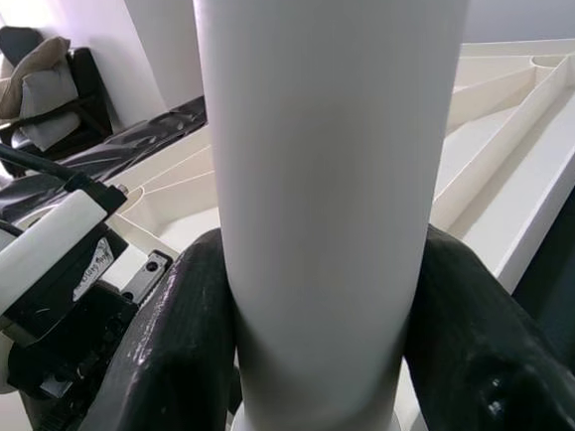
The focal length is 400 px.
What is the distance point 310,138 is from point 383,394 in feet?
0.165

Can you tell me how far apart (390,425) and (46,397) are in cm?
14.6

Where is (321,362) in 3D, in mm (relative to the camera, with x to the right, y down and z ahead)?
(6, 24, 66)

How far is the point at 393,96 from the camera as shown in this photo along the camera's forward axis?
54mm

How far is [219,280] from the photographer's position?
0.067m

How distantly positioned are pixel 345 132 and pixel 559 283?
186mm

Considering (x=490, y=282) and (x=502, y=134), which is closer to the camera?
(x=490, y=282)

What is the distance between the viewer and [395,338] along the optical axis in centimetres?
6.9

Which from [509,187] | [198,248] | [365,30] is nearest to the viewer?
[365,30]

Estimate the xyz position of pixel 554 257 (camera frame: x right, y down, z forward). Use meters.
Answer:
(0.134, 0.021, 0.202)

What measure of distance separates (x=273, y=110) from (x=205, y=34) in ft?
0.054

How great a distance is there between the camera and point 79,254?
0.132 metres

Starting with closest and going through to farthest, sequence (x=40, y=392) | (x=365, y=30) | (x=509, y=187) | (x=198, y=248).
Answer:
(x=365, y=30)
(x=198, y=248)
(x=40, y=392)
(x=509, y=187)

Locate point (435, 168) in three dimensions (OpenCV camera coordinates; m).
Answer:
(0.022, -0.007, 0.061)

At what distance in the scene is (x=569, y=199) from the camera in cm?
23.1

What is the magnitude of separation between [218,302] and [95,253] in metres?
0.091

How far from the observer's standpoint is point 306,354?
0.066 metres

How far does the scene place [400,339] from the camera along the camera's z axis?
0.232ft

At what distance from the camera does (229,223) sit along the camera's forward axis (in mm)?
64

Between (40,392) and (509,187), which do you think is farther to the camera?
(509,187)

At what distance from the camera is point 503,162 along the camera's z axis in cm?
27.4

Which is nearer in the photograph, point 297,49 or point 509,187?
point 297,49

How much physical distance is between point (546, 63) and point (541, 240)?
0.242 metres
